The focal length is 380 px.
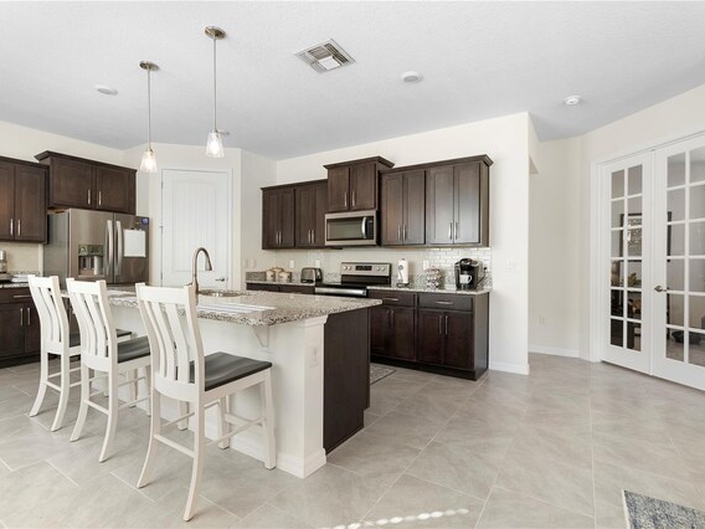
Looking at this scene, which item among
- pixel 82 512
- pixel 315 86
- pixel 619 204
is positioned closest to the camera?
pixel 82 512

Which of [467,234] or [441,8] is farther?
[467,234]

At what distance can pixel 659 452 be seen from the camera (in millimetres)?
2269

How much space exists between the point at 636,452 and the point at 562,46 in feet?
8.84

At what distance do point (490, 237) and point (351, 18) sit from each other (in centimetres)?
261

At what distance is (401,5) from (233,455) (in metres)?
2.84

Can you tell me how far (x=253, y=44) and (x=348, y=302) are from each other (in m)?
1.94

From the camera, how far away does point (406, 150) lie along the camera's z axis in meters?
4.63

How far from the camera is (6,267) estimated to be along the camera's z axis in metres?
4.37

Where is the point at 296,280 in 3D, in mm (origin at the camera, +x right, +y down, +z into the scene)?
(-848, 232, 5739)

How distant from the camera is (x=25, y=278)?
4295mm

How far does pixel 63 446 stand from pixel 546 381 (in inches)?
150

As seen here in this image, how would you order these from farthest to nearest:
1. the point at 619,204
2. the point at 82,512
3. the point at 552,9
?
the point at 619,204
the point at 552,9
the point at 82,512

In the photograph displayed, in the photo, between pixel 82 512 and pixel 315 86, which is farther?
pixel 315 86

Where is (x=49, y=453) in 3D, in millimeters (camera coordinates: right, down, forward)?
(-1759, 1097, 2227)

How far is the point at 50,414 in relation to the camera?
2.80m

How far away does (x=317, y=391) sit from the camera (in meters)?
2.10

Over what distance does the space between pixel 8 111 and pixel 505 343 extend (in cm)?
570

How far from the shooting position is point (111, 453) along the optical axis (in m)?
2.21

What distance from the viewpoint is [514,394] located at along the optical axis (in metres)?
3.27

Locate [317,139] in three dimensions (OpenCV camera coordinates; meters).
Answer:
(-0.45, -1.58, 4.81)

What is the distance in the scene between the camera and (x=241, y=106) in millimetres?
3808

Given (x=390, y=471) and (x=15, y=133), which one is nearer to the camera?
(x=390, y=471)
